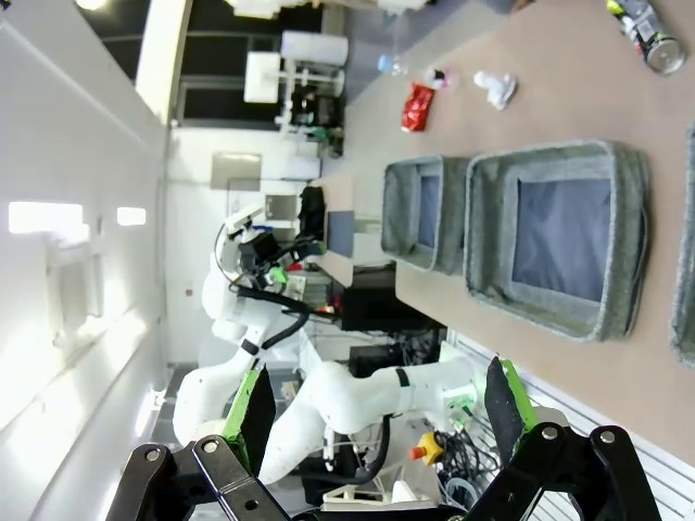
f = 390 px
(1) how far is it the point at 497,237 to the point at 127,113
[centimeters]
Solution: 404.4
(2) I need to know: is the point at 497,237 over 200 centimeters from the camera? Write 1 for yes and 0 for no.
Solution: 0
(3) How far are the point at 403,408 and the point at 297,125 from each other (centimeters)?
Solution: 423.8
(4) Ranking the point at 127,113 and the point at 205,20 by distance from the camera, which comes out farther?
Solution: point at 205,20
